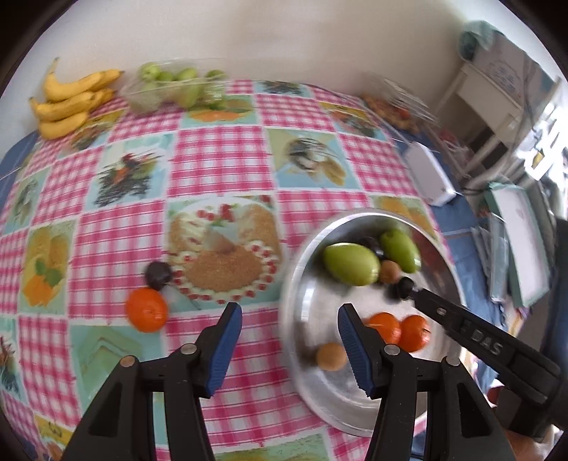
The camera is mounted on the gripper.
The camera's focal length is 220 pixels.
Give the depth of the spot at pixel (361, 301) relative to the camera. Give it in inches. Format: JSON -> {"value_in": 8.1}
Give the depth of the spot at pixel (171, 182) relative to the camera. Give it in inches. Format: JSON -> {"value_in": 8.3}
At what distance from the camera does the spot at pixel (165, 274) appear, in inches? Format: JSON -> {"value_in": 6.3}
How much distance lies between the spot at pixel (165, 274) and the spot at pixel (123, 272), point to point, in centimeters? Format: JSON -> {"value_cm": 5.4}
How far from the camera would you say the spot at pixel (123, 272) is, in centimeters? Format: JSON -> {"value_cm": 16.3}
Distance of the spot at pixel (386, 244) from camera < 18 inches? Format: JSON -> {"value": true}
